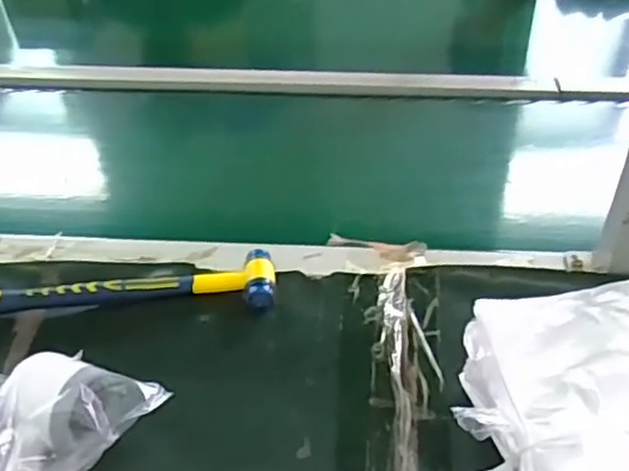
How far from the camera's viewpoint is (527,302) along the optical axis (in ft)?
1.578

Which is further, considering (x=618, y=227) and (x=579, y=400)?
(x=618, y=227)

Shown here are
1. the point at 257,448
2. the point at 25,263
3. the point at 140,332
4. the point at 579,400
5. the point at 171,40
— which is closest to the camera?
the point at 579,400

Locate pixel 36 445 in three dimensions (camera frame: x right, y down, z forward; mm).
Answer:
(-179, 135, 445)

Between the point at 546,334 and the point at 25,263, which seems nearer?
the point at 546,334

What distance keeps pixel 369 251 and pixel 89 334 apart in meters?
0.249

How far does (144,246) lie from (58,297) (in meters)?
0.101

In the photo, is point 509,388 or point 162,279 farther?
point 162,279

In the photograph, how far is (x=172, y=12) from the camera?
1837 millimetres

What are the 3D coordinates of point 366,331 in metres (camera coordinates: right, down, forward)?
(0.042, 0.078, 0.559)

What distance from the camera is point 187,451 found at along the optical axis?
485mm

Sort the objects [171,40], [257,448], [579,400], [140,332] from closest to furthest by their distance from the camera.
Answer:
[579,400]
[257,448]
[140,332]
[171,40]

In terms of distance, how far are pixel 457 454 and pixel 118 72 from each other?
4.902ft

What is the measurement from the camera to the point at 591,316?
0.476m

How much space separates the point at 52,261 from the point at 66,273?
30 millimetres

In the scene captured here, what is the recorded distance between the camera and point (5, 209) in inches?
86.05

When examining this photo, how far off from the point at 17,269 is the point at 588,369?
48.9 cm

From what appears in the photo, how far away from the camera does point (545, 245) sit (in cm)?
142.4

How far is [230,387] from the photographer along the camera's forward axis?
1.701 ft

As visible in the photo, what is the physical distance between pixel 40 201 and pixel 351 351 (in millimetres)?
1972

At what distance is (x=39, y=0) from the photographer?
1.209m

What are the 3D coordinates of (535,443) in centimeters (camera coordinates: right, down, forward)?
(13.6, 12.9, 41.5)

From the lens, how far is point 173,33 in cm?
186.6
